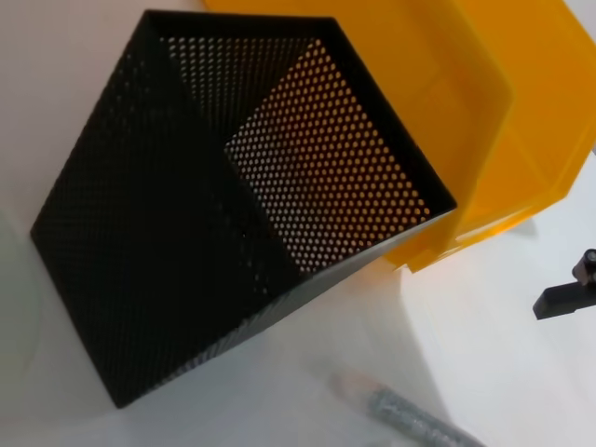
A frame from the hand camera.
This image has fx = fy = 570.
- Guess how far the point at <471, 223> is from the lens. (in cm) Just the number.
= 25.7
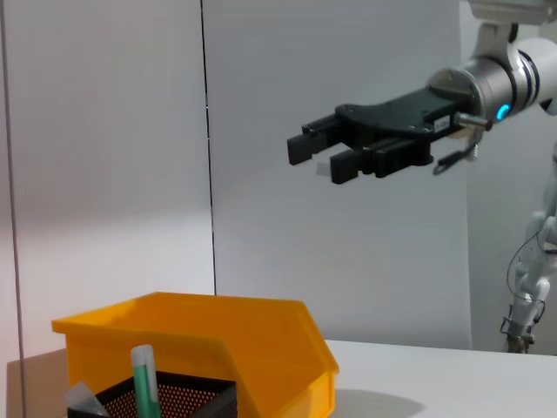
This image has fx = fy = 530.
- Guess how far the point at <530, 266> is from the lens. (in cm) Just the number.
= 173.2
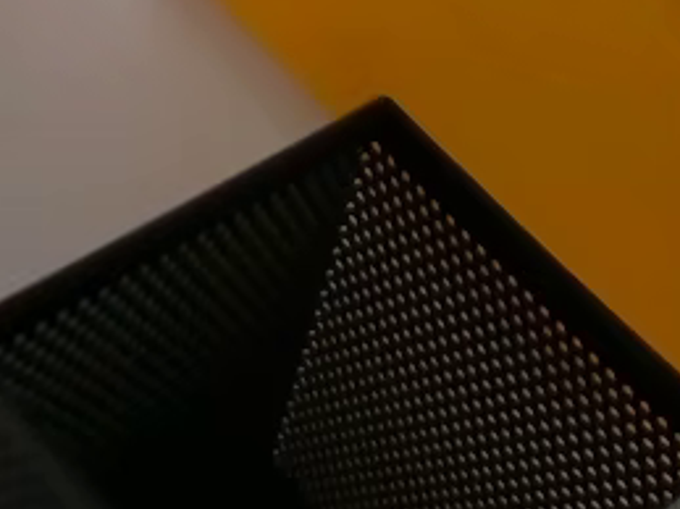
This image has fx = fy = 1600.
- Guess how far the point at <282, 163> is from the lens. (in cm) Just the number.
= 22.1
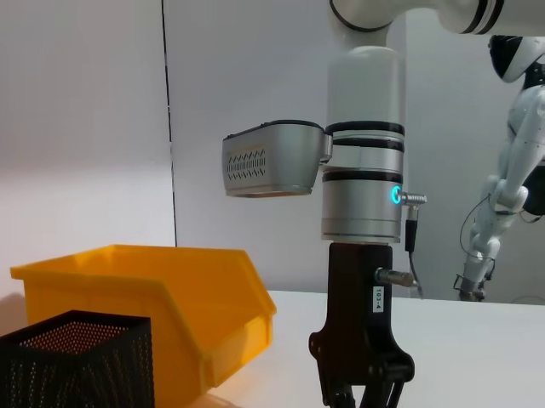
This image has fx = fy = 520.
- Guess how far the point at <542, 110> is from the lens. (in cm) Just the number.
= 168.1
